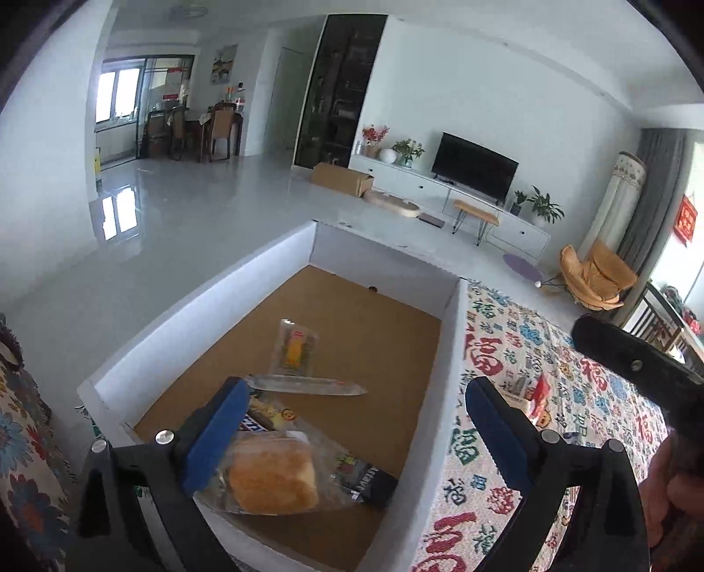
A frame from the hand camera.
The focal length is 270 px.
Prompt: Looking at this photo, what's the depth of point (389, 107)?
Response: It's about 248.3 centimeters away.

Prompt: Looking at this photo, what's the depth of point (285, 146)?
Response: It's about 376.0 centimeters away.

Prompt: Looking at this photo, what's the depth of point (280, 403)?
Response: It's about 30.7 centimeters away.

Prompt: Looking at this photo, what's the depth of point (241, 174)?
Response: It's about 280.0 centimeters away.

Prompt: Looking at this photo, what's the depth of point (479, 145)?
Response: It's about 231.1 centimeters away.

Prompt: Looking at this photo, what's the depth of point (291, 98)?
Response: It's about 325.5 centimeters away.

